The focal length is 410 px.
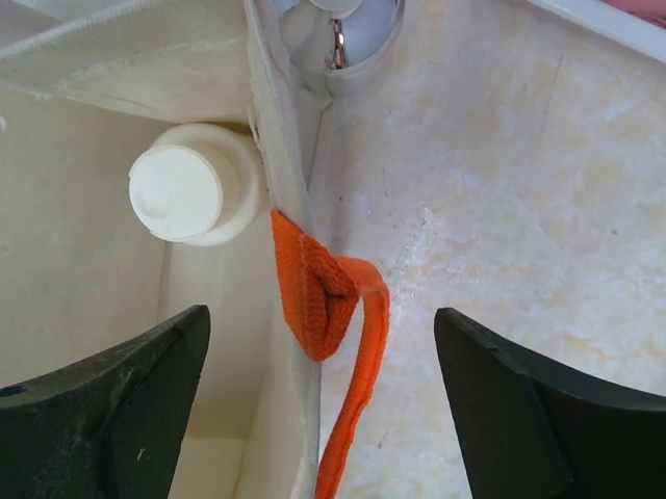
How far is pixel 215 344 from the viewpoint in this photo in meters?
0.382

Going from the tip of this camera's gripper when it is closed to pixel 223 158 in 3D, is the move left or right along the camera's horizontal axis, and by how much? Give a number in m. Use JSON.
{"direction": "left", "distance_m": 0.050}

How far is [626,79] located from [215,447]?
48.5 centimetres

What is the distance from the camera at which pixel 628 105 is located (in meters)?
0.322

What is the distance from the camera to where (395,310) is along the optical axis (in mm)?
371

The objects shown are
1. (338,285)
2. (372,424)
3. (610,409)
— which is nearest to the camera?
(610,409)

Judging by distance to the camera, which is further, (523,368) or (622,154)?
(622,154)

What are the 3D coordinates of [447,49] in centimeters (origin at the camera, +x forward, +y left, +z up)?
(31.6, -9.0, 15.9)

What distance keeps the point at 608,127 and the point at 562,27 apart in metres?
0.087

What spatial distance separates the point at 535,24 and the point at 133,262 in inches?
15.07

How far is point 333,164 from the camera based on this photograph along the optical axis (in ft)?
1.117

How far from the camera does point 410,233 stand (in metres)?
0.353

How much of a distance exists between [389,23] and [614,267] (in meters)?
0.293

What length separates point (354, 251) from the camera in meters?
0.358

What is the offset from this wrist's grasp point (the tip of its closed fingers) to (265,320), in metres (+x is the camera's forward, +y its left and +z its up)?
(0.228, 0.058, -0.042)

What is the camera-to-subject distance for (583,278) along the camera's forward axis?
0.358m

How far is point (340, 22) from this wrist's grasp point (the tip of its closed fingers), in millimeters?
135

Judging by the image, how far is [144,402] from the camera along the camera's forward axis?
9.5 centimetres

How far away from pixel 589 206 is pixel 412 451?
0.284 m

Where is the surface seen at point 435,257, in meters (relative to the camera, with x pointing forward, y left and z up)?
(0.357, -0.090, -0.004)

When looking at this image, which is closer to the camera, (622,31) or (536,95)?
(622,31)

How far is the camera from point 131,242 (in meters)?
0.355

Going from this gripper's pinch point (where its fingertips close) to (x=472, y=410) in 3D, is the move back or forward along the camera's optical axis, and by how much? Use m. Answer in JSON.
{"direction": "back", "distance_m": 0.038}

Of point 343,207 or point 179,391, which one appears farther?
point 343,207

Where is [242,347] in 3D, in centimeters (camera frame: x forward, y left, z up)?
(38.3, 8.4, -8.9)

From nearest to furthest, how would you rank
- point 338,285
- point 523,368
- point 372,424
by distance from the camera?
1. point 523,368
2. point 338,285
3. point 372,424

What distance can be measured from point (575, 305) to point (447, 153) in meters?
0.182
